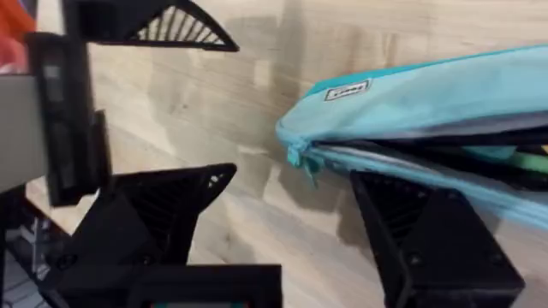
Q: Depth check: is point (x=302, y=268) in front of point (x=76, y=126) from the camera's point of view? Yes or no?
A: No.
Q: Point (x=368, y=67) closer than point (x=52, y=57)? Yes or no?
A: No.
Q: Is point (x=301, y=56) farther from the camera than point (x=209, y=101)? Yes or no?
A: No.
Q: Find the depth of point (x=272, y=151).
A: 317 mm.
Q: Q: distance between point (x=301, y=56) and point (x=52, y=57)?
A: 192 mm.
